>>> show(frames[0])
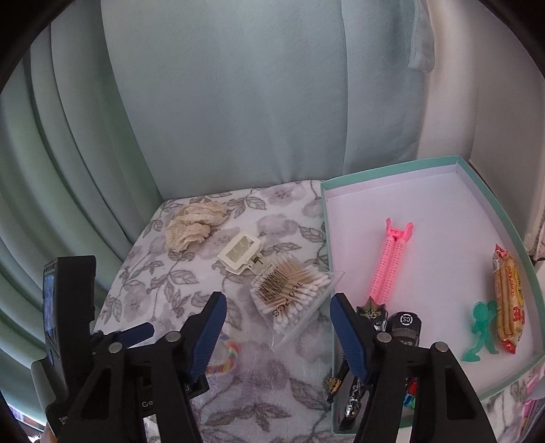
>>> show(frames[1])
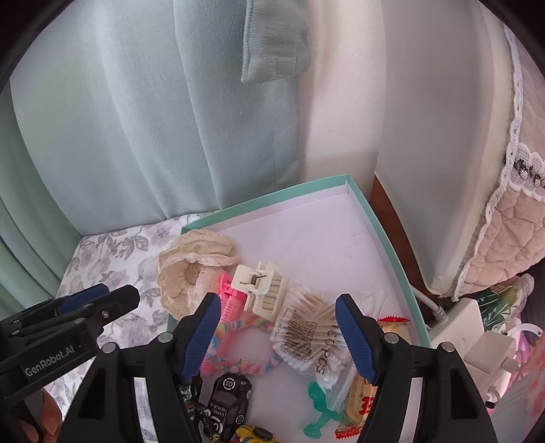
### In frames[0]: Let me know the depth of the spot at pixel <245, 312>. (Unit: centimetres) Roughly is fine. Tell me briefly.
22 centimetres or so.

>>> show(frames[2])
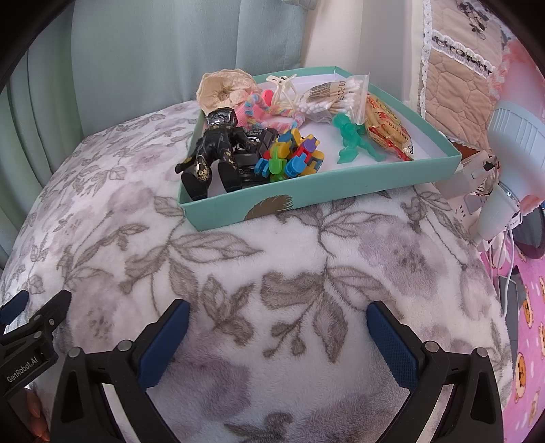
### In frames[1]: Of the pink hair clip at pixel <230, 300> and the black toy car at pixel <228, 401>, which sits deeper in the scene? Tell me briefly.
The pink hair clip is further away.

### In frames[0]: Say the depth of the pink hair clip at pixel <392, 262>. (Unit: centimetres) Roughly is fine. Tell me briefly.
18 centimetres, roughly.

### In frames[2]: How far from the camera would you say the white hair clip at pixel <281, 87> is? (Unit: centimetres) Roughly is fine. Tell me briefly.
20 centimetres or so.

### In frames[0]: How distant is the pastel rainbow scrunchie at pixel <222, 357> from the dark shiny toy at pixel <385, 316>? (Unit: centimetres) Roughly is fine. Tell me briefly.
Best guess: 16 centimetres.

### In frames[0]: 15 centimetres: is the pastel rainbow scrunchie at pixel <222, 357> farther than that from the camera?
Yep

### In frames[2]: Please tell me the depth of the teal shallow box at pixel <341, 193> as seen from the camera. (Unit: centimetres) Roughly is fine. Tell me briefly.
I'd estimate 13 centimetres.

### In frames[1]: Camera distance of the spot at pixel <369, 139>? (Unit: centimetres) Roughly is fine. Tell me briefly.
Its depth is about 26 centimetres.

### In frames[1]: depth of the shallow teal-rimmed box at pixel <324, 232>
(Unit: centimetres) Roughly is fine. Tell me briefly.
The shallow teal-rimmed box at pixel <324, 232> sits about 23 centimetres away.

